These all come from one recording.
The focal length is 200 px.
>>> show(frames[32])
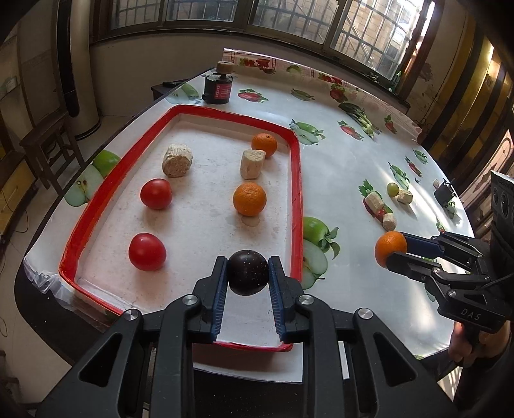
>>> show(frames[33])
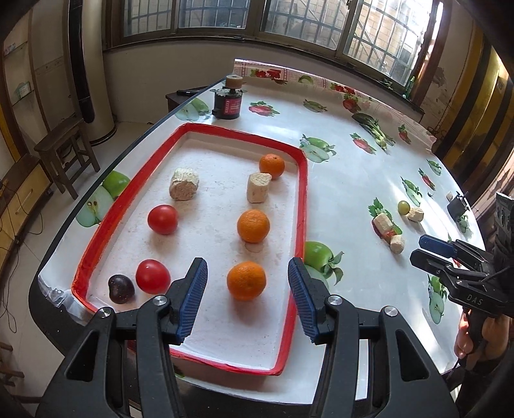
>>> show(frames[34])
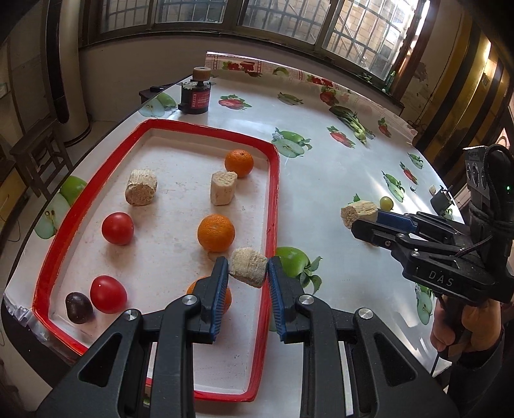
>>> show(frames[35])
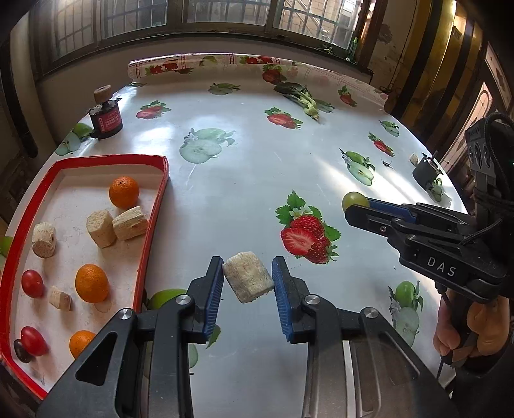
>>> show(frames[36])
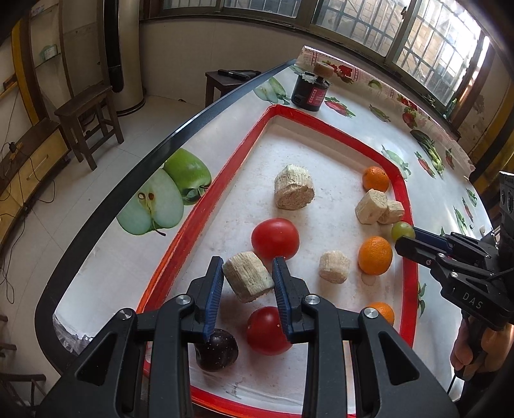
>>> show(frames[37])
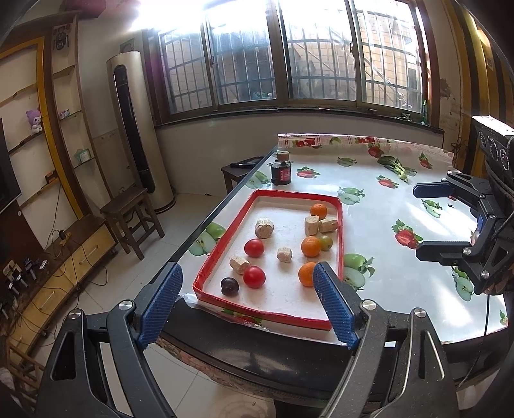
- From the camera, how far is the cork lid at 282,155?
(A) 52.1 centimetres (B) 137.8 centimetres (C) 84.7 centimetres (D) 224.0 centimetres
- (A) 52.1 centimetres
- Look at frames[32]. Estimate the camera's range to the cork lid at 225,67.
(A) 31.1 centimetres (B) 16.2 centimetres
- (A) 31.1 centimetres
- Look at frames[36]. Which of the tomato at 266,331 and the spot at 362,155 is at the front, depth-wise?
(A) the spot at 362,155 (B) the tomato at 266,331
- (B) the tomato at 266,331
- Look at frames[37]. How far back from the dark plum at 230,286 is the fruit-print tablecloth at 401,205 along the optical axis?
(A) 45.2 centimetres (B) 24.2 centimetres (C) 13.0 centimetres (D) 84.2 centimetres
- (C) 13.0 centimetres
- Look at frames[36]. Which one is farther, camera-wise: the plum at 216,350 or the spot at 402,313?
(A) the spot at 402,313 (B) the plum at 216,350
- (A) the spot at 402,313
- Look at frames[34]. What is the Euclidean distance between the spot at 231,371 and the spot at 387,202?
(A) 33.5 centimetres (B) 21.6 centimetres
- (A) 33.5 centimetres
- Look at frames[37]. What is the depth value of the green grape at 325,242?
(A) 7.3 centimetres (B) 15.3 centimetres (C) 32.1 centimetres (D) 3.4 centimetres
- (C) 32.1 centimetres
